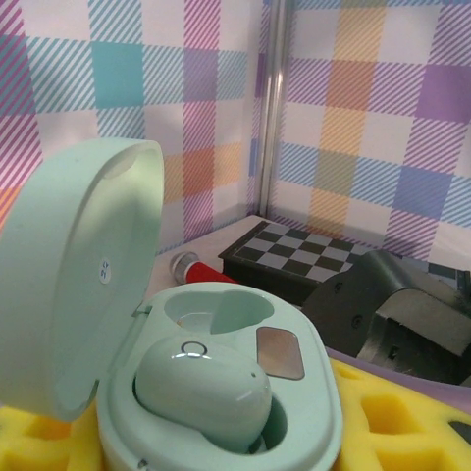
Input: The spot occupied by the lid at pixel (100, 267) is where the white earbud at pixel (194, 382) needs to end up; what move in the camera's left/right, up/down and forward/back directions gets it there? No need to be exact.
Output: 1 inch left, 1 inch up, 1 inch forward
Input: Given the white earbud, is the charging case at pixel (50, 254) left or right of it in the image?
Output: left
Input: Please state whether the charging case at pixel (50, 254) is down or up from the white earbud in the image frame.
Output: up
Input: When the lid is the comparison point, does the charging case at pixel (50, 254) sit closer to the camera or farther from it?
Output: closer
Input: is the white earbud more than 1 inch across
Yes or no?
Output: no
